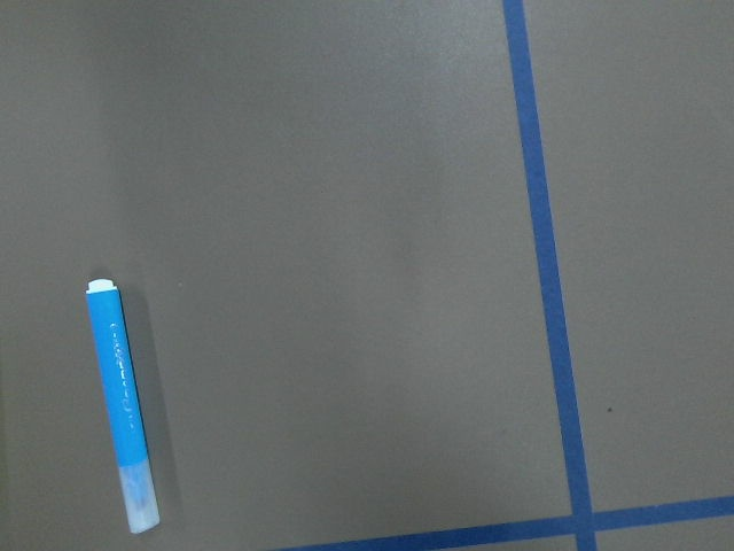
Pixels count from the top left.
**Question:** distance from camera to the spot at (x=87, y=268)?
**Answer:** It's 10.9 in away.

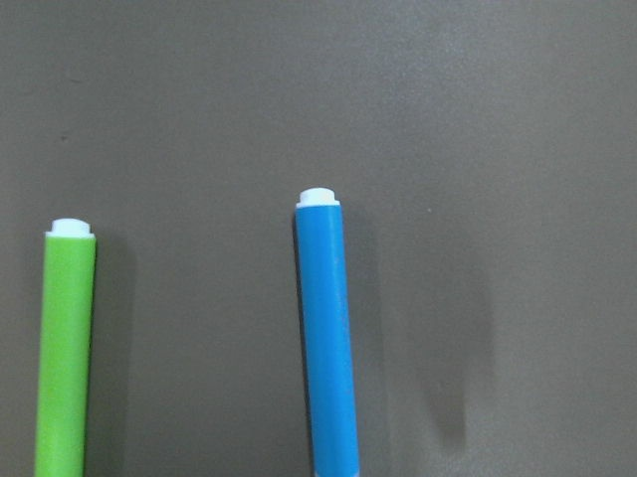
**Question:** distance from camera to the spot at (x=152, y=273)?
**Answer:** It's 6.6 in away.

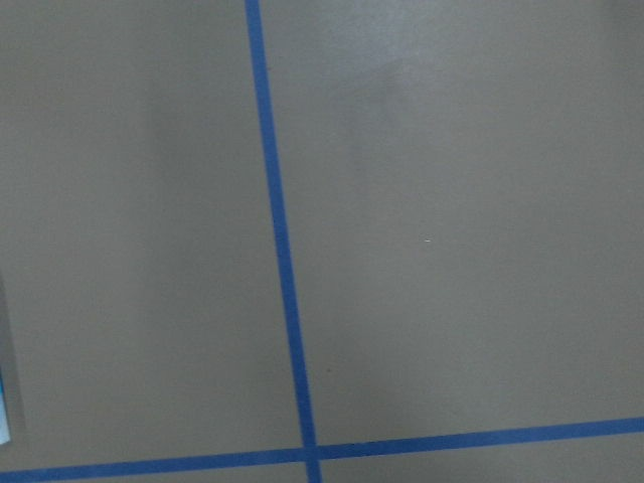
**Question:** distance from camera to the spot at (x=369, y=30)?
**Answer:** It's 12.7 in away.

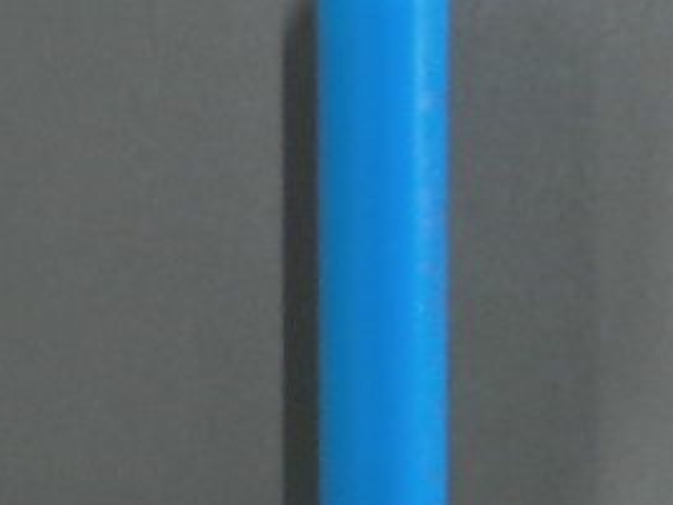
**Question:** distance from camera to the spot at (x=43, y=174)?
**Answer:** It's 6.3 in away.

